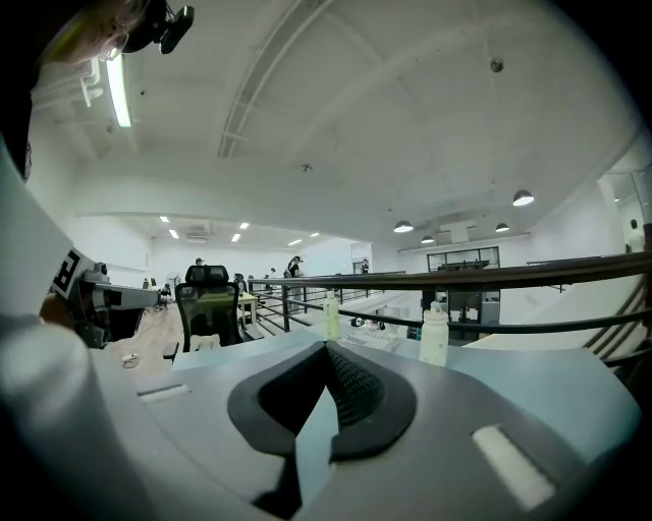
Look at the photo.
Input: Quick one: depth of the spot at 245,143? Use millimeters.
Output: Depth: 2337 mm.
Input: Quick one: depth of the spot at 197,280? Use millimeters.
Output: Depth: 1033 mm.
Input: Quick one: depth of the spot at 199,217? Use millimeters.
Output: Depth: 2292 mm.
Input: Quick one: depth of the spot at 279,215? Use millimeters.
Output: Depth: 3334 mm.
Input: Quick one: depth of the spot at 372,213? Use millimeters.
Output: Depth: 5331 mm.
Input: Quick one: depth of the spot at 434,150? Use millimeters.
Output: Depth: 2507 mm.
